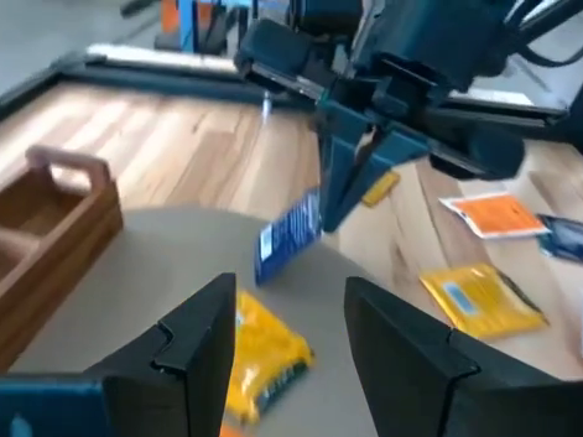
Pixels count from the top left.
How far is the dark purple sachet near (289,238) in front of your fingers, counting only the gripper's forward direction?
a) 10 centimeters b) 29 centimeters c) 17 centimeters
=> c
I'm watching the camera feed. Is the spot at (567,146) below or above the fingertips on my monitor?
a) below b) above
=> b
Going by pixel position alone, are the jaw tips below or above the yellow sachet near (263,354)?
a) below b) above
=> b
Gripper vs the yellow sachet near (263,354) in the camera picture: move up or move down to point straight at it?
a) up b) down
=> b
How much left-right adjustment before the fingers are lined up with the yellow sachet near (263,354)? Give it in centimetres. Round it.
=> 1 centimeter left
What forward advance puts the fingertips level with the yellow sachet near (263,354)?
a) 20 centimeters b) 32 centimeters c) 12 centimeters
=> c
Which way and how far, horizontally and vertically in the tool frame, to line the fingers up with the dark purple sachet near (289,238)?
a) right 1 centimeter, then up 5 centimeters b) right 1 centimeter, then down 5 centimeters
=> b
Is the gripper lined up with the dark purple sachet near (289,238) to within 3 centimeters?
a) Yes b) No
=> b
